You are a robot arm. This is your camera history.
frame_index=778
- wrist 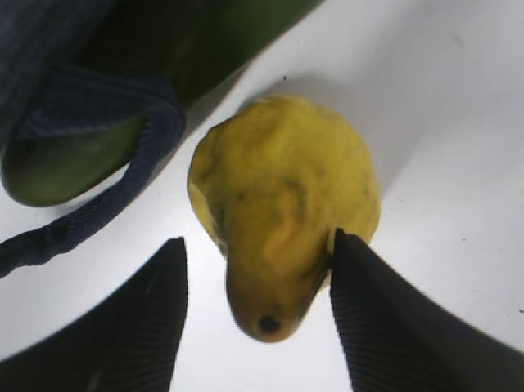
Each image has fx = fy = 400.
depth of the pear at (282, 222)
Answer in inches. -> 4.4 inches
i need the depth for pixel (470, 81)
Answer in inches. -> 6.4 inches
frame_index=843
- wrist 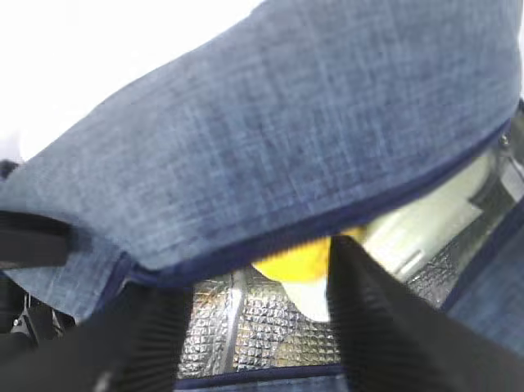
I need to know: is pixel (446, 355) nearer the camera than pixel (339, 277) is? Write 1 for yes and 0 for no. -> 1
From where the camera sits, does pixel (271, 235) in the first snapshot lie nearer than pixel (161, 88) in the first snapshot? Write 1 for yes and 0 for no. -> 1
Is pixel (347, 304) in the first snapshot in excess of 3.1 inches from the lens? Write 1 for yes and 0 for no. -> 1
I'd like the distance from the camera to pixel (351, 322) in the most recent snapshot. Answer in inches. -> 3.9 inches
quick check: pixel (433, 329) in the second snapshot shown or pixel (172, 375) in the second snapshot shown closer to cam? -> pixel (433, 329) in the second snapshot shown
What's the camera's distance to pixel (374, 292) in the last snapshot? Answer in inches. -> 3.4 inches
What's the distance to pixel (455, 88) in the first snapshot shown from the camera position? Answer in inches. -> 6.5 inches
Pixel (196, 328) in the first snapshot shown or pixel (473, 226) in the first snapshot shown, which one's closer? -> pixel (473, 226) in the first snapshot shown
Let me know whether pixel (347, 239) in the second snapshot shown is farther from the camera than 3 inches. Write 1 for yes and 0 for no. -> 1
